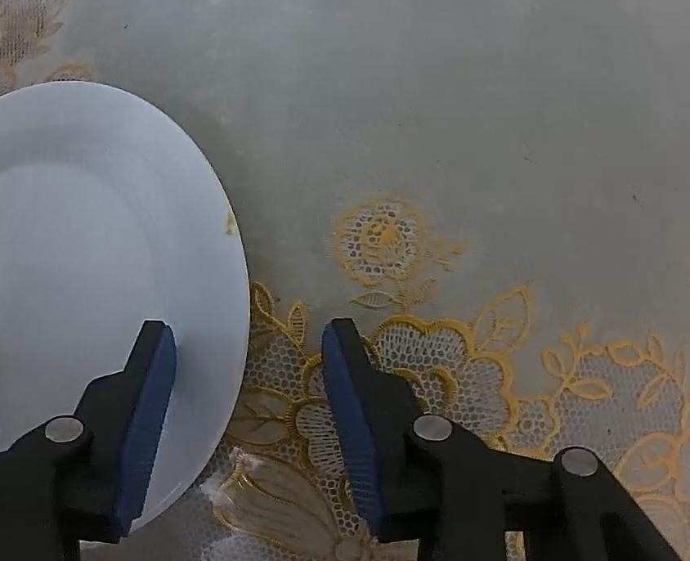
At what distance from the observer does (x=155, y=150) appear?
129mm

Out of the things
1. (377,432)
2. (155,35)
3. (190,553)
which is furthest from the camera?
(155,35)

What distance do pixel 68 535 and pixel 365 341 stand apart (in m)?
0.090

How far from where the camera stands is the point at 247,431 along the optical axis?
0.132m

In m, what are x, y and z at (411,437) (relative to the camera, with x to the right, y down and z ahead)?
(0.012, 0.026, 0.081)

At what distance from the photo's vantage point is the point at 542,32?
144mm

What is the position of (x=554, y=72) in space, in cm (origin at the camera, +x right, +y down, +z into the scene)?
(7.0, -6.3, 14.2)

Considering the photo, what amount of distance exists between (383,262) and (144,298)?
66 mm

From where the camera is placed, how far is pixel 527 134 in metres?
0.139

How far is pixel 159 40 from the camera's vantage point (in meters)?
0.150

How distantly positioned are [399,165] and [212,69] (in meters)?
0.068

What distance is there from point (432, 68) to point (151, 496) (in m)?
0.144

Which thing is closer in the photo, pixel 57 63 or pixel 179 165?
pixel 179 165

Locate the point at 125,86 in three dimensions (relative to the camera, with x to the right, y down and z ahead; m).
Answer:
(-0.073, -0.065, 0.148)

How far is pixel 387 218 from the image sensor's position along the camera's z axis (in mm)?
138

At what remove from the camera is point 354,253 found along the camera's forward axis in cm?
13.7

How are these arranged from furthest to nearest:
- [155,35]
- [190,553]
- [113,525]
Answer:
[155,35]
[190,553]
[113,525]

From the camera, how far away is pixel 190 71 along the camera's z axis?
14.7 centimetres

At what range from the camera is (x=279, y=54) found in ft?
0.481

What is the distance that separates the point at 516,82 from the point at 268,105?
3.08 inches

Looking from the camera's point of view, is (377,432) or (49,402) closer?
(377,432)

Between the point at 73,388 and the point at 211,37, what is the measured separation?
0.397ft
